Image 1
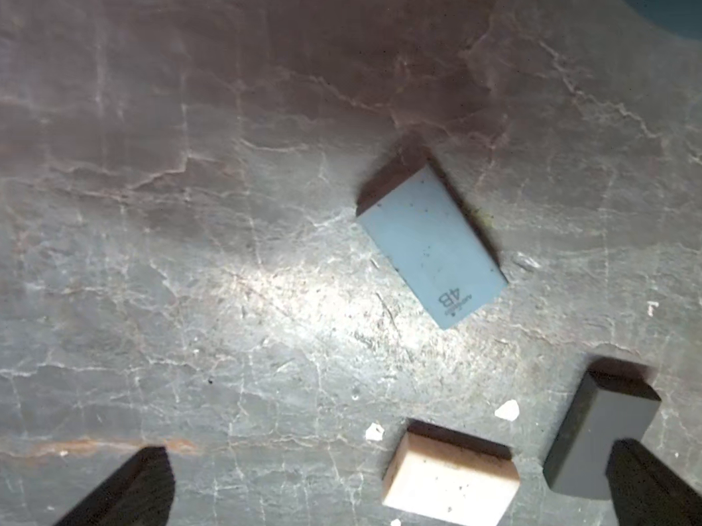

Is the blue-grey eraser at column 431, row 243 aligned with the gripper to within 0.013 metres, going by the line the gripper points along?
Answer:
nope
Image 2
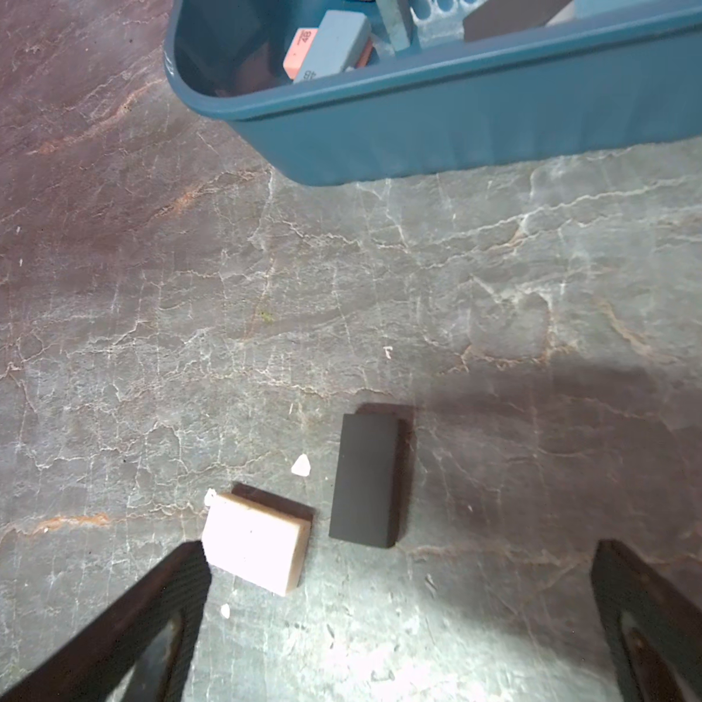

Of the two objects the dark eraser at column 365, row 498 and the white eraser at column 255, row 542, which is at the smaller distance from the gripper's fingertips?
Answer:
dark eraser
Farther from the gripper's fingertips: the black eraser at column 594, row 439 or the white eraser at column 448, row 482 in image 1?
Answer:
black eraser
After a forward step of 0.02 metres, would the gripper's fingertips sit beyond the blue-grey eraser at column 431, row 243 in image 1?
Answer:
nope
